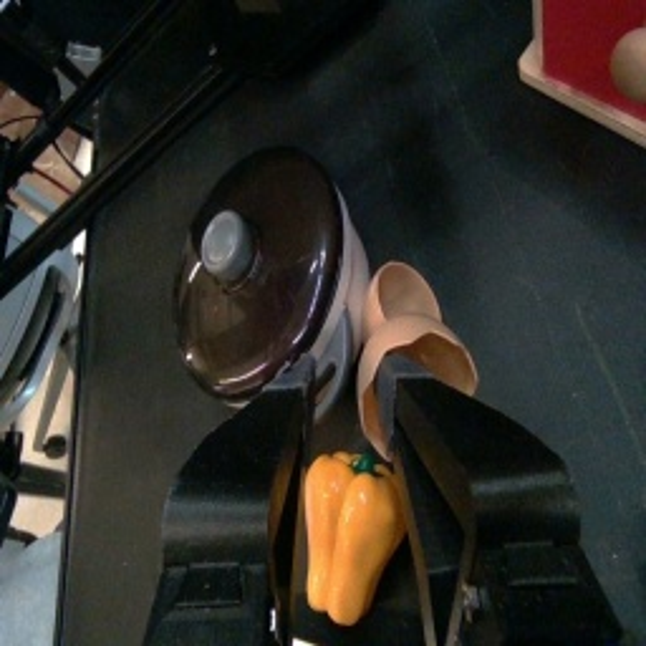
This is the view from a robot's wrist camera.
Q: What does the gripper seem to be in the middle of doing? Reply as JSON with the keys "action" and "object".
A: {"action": "picking up or holding", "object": "toy pepper"}
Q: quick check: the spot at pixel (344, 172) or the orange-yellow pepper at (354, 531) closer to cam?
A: The orange-yellow pepper at (354, 531)
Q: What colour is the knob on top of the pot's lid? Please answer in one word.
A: Grey
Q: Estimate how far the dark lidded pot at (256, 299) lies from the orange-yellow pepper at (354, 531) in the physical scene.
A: About 0.095 metres
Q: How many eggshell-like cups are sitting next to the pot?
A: There are two eggshell-like cups next to the pot.
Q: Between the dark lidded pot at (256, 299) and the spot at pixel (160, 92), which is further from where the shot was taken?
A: The spot at pixel (160, 92)
